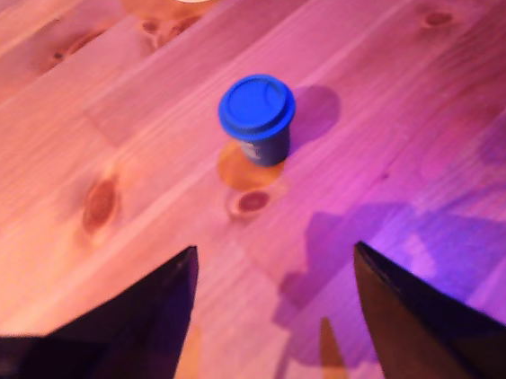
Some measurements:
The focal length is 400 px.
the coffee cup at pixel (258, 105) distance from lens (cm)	18.1
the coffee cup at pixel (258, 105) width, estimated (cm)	3.3
